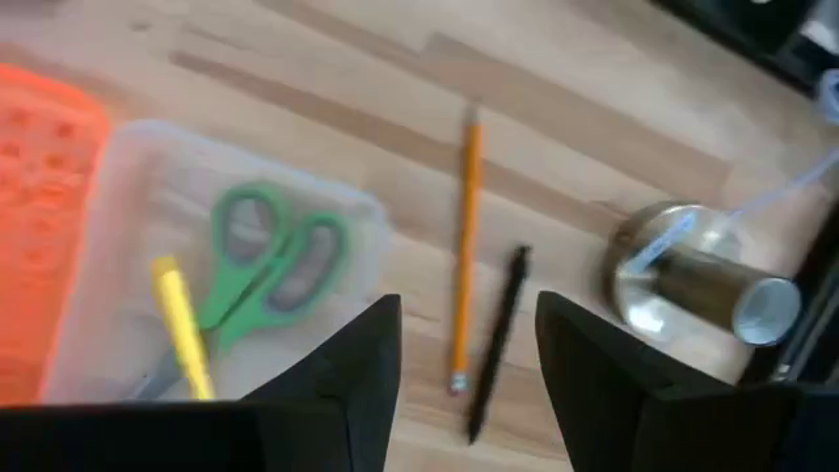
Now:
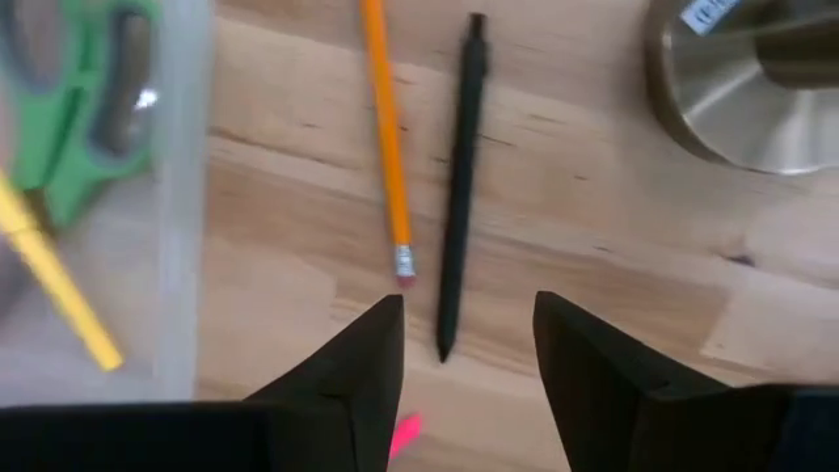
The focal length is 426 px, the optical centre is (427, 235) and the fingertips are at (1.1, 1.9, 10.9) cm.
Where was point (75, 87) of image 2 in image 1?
[268, 266]
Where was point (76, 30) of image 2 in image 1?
[283, 232]
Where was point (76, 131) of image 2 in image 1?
[258, 293]
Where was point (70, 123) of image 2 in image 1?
[254, 288]
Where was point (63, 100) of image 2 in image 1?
[255, 273]
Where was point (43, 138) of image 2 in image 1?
[232, 296]
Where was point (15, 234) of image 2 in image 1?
[189, 365]
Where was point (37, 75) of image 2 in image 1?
[238, 256]
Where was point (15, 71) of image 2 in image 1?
[222, 252]
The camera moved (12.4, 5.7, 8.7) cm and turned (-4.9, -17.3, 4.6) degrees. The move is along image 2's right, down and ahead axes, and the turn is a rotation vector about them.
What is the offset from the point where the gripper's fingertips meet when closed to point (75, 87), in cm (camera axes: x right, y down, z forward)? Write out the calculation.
In image 1: (268, 266)
Lens distortion: small
Without the rotation = (268, 266) rotated by (4.9, 17.3, -4.6) degrees = (405, 235)
Parallax in x = 405 - 75 = 330 px
Pixels from centre = 405 - 427 = -22 px
Depth = (focal length · move right - pixels from centre · move ahead) / parallax = (426 · 12.4 - (-22) · 8.7) / 330 = (5282.4 - (-191.4)) / 330 = 5473.8 / 330 = 16.6 cm
Right of the camera ≈ -13.9 cm
Down from the camera ≈ -5.9 cm
Offset = (right, down, depth) - fingertips = (-13.9, -5.9, 16.6) - (1.1, 1.9, 10.9) = (-15.0, -7.8, 5.7) cm
Would the fingertips close on that exact spot? no
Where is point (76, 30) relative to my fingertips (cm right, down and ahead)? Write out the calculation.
In image 1: (283, 232)
Lens distortion: small
Without the rotation = (283, 232) rotated by (4.9, 17.3, -4.6) degrees = (415, 202)
Parallax in x = 415 - 76 = 339 px
Pixels from centre = 415 - 427 = -12 px
Depth = (focal length · move right - pixels from centre · move ahead) / parallax = (426 · 12.4 - (-12) · 8.7) / 339 = (5282.4 - (-104.4)) / 339 = 5386.8 / 339 = 15.9 cm
Right of the camera ≈ -13.3 cm
Down from the camera ≈ -7.8 cm
Offset = (right, down, depth) - fingertips = (-13.3, -7.8, 15.9) - (1.1, 1.9, 10.9) = (-14.4, -9.7, 5.0) cm
Would the fingertips close on that exact spot? no
